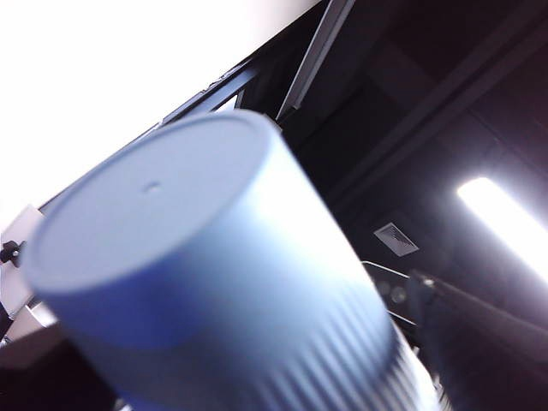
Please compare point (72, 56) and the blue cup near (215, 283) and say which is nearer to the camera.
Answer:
The blue cup near (215, 283).
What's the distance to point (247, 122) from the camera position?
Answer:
Around 0.083 m.
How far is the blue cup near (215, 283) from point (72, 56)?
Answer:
Around 1.085 m.
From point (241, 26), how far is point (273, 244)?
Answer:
Around 1.411 m.
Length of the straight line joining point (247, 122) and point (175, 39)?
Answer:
Around 1.206 m.
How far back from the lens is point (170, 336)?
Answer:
Around 0.069 m.
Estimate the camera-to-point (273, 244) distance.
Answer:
Around 0.072 m.
